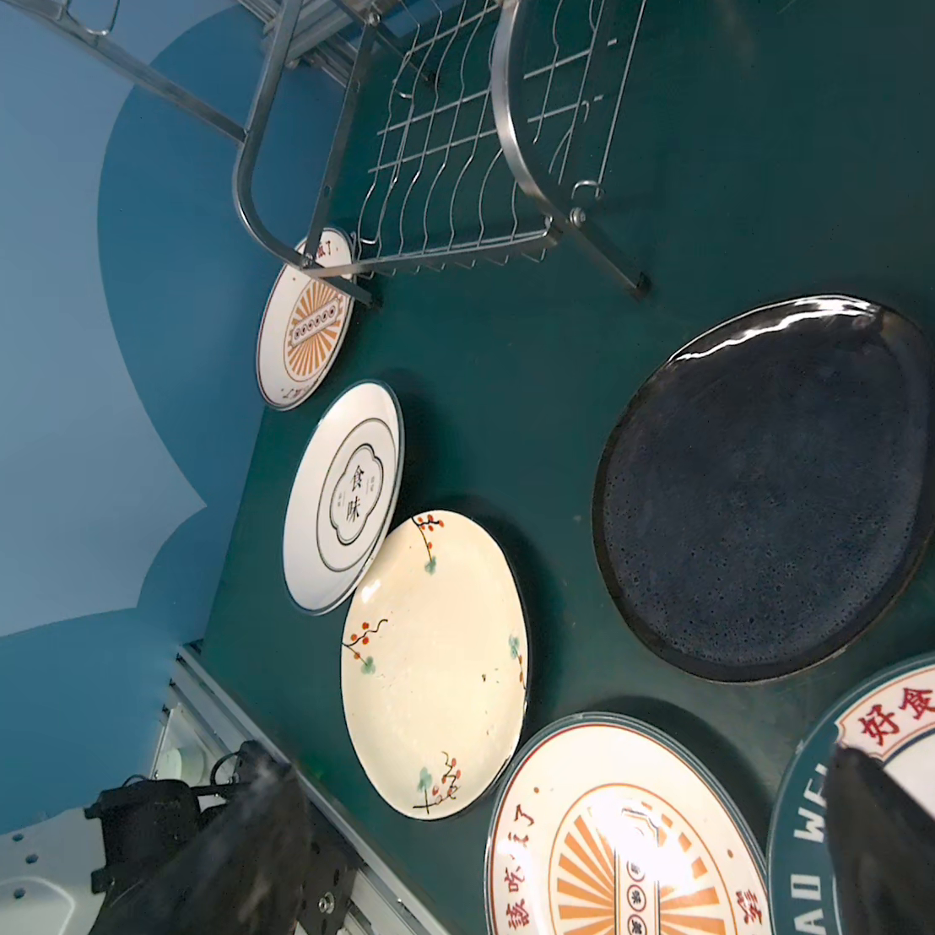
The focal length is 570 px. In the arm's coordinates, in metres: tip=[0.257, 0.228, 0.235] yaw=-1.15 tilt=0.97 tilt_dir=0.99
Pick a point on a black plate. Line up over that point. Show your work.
Black plate: at (770, 490)
Going straight down, the gripper lands at: (827, 705)
Offset right in the picture ≈ -0.017 m
Offset up in the picture ≈ 0.095 m
Picture right, in the arm's axes = (cos(yaw), sin(yaw)) = (cos(-1.15), sin(-1.15)) = (0.408, -0.913)
Picture up, in the arm's axes = (-sin(yaw), cos(yaw)) = (0.913, 0.408)
Move = offset right × picture right + offset up × picture up = -0.017 × (0.408, -0.913) + 0.095 × (0.913, 0.408) = (0.080, 0.054) m
Goal = tip + move = (0.257, 0.228) + (0.080, 0.054) = (0.337, 0.282) m
Length of the move = √(0.080² + 0.054²) = 0.097 m
Lined up to begin with (within 0.02 m)? 0.097 ≥ 0.02, so no
